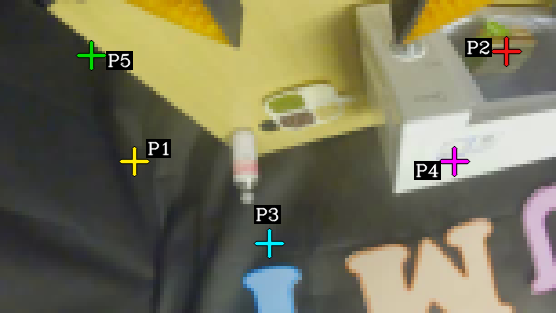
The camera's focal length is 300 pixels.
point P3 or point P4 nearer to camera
Point P4.
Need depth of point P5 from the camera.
Roughly 0.809 meters.
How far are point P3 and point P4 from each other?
Roughly 0.530 meters.
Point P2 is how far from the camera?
Roughly 0.346 meters.
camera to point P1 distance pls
Roughly 0.894 meters.
